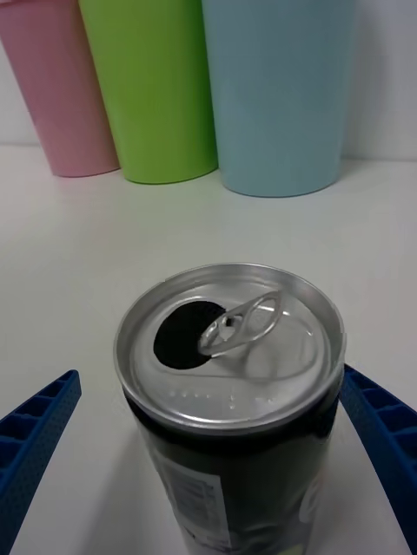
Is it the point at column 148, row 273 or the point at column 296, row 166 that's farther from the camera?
point at column 296, row 166

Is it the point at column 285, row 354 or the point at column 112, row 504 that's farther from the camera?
point at column 112, row 504

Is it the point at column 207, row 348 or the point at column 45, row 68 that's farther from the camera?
point at column 45, row 68

